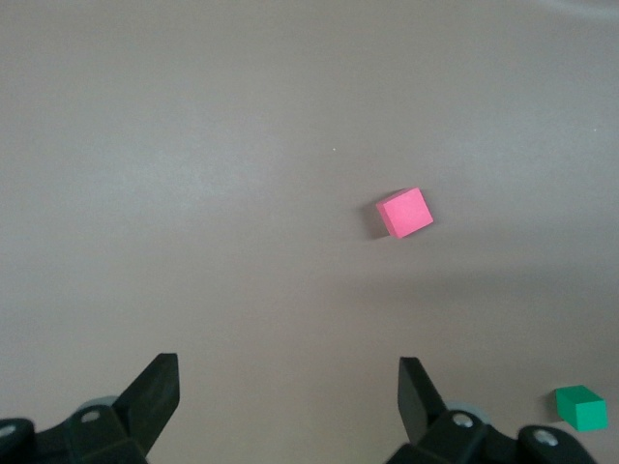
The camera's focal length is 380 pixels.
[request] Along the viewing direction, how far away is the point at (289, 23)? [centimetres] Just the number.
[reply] 59.7
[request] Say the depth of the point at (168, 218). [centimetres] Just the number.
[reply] 62.6
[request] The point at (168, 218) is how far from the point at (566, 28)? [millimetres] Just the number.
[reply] 719
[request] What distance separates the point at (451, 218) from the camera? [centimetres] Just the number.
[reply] 62.9
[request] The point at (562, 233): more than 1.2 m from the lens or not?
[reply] no
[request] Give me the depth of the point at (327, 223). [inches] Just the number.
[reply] 24.7
